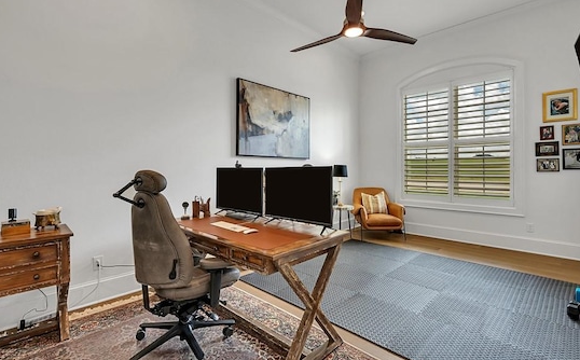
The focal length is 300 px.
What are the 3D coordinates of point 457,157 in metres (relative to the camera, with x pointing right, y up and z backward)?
(2.81, 0.36, -4.99)

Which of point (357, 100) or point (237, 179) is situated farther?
point (357, 100)

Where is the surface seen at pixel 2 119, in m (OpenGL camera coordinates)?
(-2.20, 0.46, -2.27)

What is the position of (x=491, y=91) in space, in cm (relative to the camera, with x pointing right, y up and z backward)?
(311, 137, -463)

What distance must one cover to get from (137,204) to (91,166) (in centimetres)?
129

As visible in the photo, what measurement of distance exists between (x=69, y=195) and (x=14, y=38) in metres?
1.28

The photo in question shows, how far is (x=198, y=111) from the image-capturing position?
3.46m

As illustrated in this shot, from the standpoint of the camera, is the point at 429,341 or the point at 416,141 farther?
the point at 416,141

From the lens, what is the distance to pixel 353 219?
232 inches

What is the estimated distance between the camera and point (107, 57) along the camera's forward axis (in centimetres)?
276

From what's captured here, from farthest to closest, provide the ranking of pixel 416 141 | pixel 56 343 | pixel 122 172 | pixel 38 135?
1. pixel 416 141
2. pixel 122 172
3. pixel 38 135
4. pixel 56 343

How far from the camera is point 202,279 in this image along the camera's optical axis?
1.86 meters

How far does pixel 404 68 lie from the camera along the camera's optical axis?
554 cm

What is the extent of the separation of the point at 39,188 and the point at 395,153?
5.23 m

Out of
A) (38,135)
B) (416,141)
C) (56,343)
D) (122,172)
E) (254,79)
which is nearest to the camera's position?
(56,343)

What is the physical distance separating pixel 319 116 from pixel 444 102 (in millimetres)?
2135

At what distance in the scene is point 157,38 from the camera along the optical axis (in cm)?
311

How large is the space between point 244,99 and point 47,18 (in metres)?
2.02

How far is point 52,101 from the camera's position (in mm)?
2481

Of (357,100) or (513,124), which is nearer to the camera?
(513,124)

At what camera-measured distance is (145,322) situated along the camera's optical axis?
2334mm

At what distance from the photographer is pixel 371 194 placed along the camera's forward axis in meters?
5.63

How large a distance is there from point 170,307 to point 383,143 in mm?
4983
